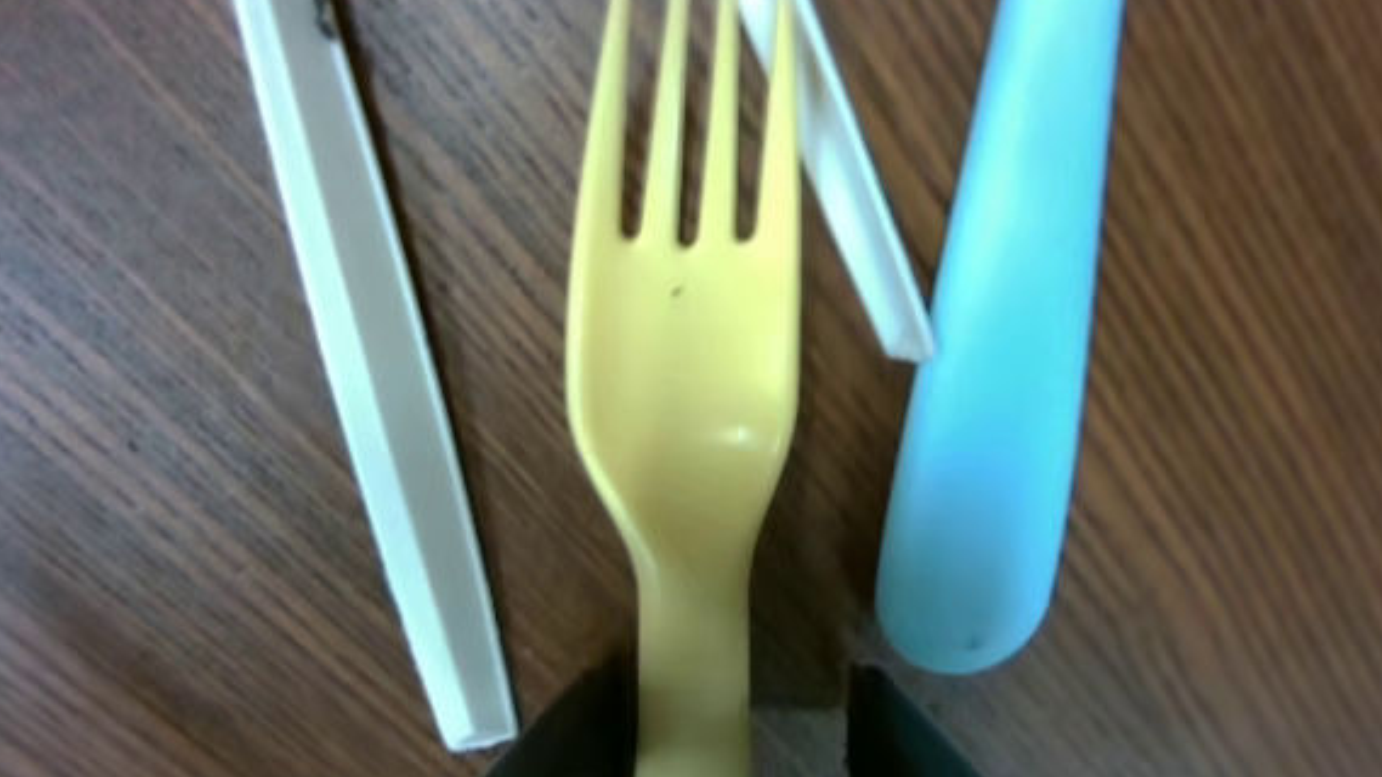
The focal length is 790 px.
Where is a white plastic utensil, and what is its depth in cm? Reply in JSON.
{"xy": [363, 304], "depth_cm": 8.5}
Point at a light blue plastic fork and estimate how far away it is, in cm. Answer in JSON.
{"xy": [989, 443], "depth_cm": 9.0}
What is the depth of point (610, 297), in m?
0.081
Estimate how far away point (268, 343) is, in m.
0.086
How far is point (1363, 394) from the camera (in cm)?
10.5
